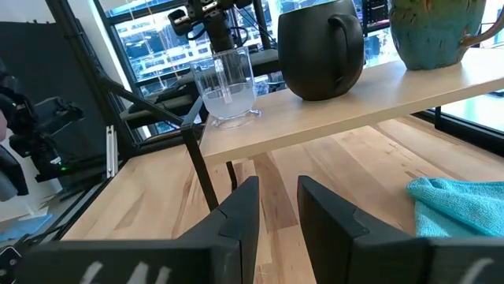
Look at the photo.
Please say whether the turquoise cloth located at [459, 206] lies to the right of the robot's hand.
yep
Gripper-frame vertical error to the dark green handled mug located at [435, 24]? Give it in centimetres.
8 cm up
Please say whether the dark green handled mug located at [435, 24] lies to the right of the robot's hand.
yep
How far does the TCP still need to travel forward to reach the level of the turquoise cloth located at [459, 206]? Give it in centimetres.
~13 cm
